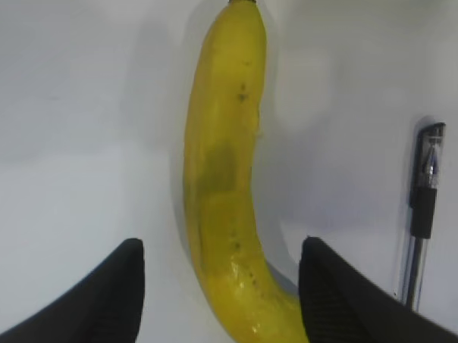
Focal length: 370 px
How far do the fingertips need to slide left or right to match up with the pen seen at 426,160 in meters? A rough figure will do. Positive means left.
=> -0.12
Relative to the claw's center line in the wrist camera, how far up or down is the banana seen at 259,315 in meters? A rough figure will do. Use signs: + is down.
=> 0.05
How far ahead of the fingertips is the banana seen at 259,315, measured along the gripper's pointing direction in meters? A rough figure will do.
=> 0.04
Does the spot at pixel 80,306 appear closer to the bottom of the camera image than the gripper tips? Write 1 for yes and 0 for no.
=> 1
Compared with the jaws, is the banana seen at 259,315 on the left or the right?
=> right
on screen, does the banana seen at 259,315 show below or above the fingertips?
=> below
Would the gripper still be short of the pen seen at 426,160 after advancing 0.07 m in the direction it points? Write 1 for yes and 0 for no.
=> 1
